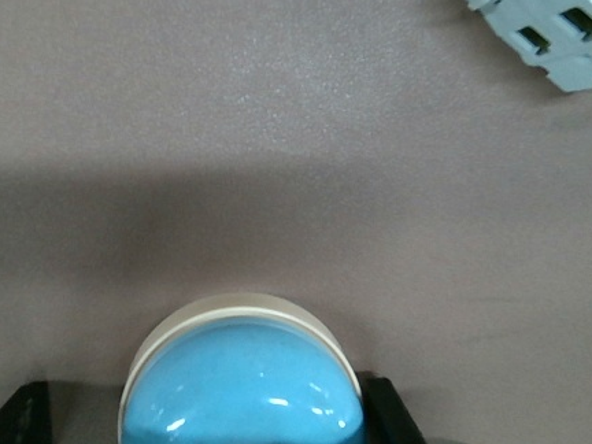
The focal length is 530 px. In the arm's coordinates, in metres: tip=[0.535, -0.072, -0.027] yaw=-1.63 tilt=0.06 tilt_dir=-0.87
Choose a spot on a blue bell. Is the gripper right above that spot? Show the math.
Blue bell: at (241, 415)
Where the gripper would land: (206, 389)
Error right in the picture ~ 0.009 m
Error up in the picture ~ 0.018 m, after correcting for the viewing angle (in raw pixels, the point is below the landing spot)
Picture right, in the arm's axes = (cos(yaw), sin(yaw)) = (cos(-1.63), sin(-1.63)) = (-0.059, -0.998)
Picture up, in the arm's axes = (-sin(yaw), cos(yaw)) = (0.998, -0.059)
Move = error right * picture right + error up * picture up = 0.009 * (-0.059, -0.998) + 0.018 * (0.998, -0.059) = (0.017, -0.010) m
New position = tip + move = (0.535, -0.072) + (0.017, -0.010) = (0.552, -0.082) m
Distance to move = sqrt(0.017**2 + (-0.010)**2) = 0.01972 m
Lined up (within 0.02 m)? 0.01972 < 0.02, so yes
